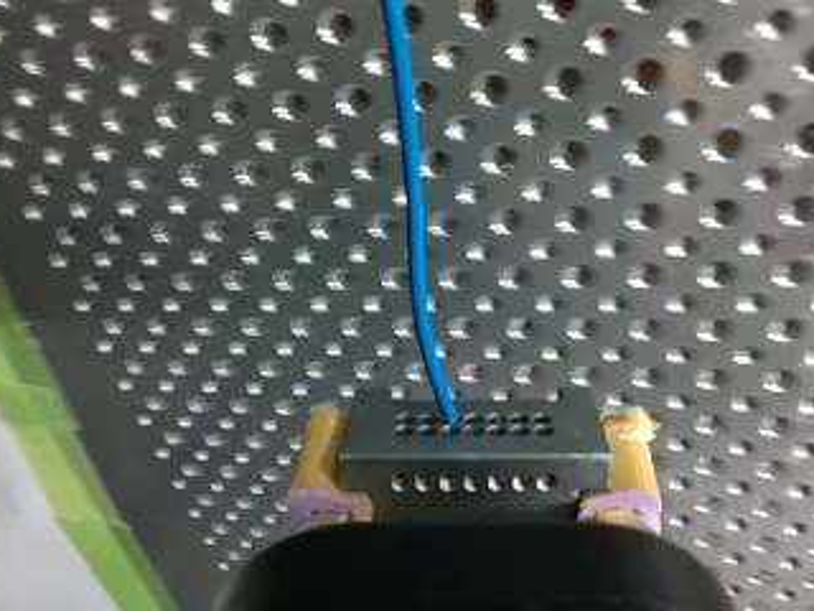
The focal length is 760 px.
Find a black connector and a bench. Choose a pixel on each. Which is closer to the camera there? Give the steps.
Black connector: at (471, 464), depth ≈ 11.4 cm
Bench: at (751, 255), depth ≈ 21.8 cm
Compare the depths: 11.4 < 21.8
Closer: black connector
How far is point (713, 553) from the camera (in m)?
0.297
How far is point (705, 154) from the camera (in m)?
0.203
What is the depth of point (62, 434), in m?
0.349
